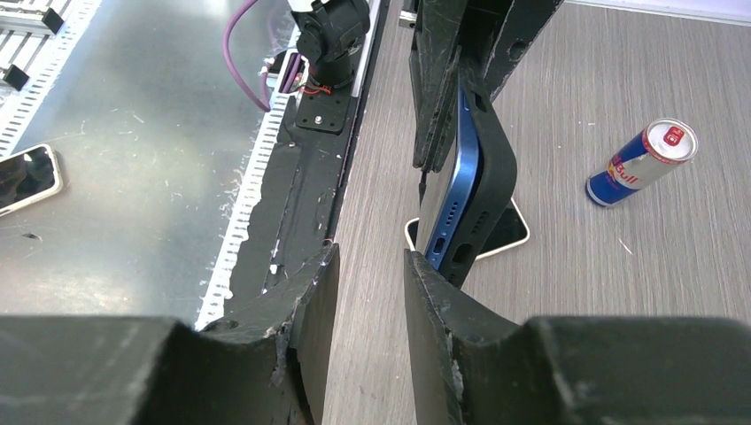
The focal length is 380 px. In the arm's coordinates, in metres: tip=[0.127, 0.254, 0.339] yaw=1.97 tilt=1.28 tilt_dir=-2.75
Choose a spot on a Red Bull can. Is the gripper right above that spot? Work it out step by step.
Red Bull can: at (642, 162)
Spot straight below the gripper: (367, 334)
Offset right in the picture ≈ 0.296 m
Offset up in the picture ≈ 0.169 m
Picture right, in the arm's axes = (cos(yaw), sin(yaw)) = (cos(1.97), sin(1.97)) = (-0.389, 0.921)
Picture up, in the arm's axes = (-sin(yaw), cos(yaw)) = (-0.921, -0.389)
Move = offset right * picture right + offset up * picture up = 0.296 * (-0.389, 0.921) + 0.169 * (-0.921, -0.389) = (-0.271, 0.207) m
Target = tip + move = (0.127, 0.254) + (-0.271, 0.207) = (-0.144, 0.461) m
Length of the move = sqrt((-0.271)^2 + 0.207^2) = 0.341 m
Lined up (within 0.02 m)? 0.341 >= 0.02, so no
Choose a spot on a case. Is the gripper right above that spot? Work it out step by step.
Case: at (492, 173)
Spot straight below the gripper: (367, 334)
Offset right in the picture ≈ 0.040 m
Offset up in the picture ≈ 0.019 m
Picture right, in the arm's axes = (cos(yaw), sin(yaw)) = (cos(1.97), sin(1.97)) = (-0.389, 0.921)
Picture up, in the arm's axes = (-sin(yaw), cos(yaw)) = (-0.921, -0.389)
Move = offset right * picture right + offset up * picture up = 0.040 * (-0.389, 0.921) + 0.019 * (-0.921, -0.389) = (-0.033, 0.029) m
Target = tip + move = (0.127, 0.254) + (-0.033, 0.029) = (0.094, 0.283) m
Length of the move = sqrt((-0.033)^2 + 0.029^2) = 0.044 m
Lined up (within 0.02 m)? 0.044 >= 0.02, so no
